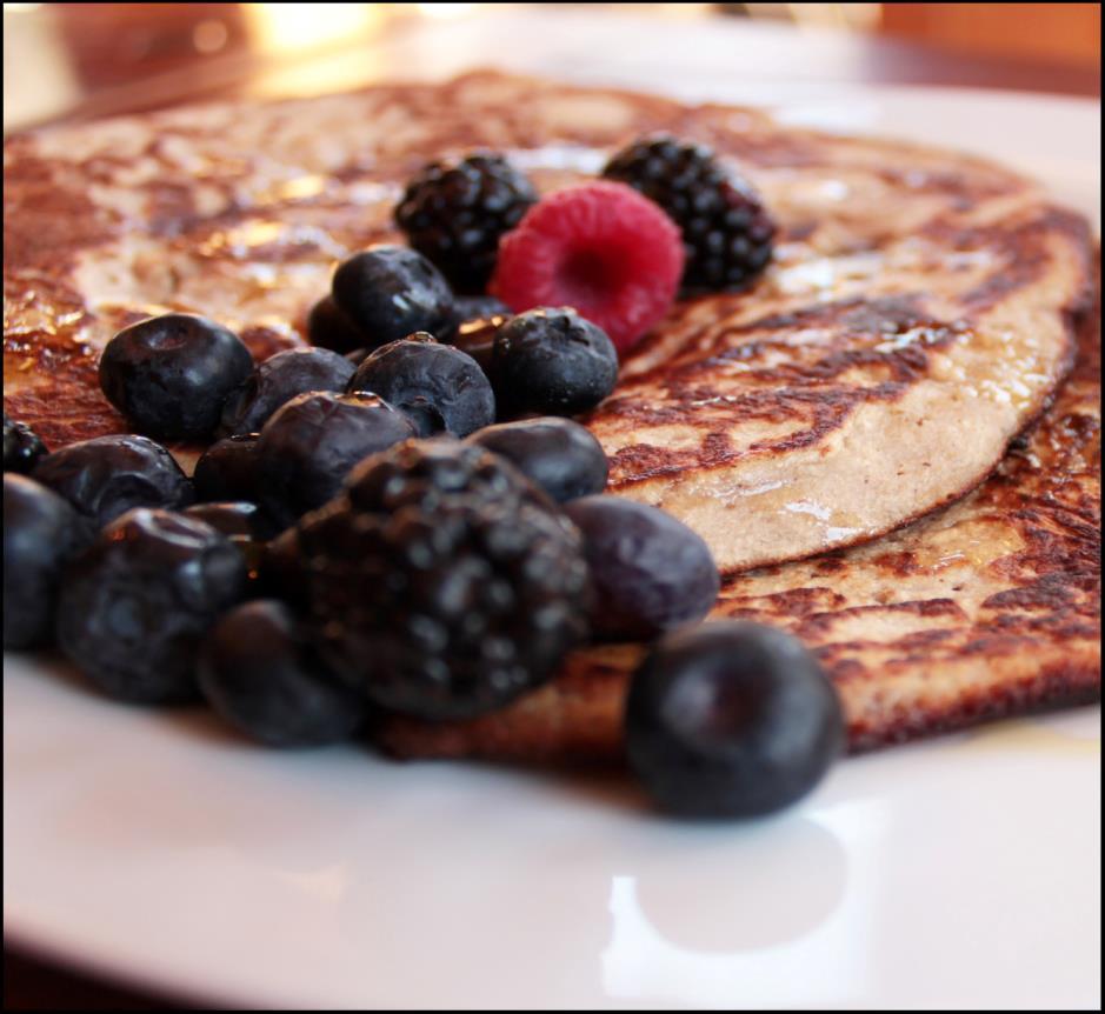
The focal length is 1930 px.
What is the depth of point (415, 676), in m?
0.140
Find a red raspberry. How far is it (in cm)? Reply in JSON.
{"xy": [594, 260], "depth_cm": 21.4}
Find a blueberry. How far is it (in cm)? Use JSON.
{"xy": [731, 720], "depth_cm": 14.0}
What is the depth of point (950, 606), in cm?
16.7
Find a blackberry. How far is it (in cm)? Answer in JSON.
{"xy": [443, 581], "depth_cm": 13.7}
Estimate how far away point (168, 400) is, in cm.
18.0
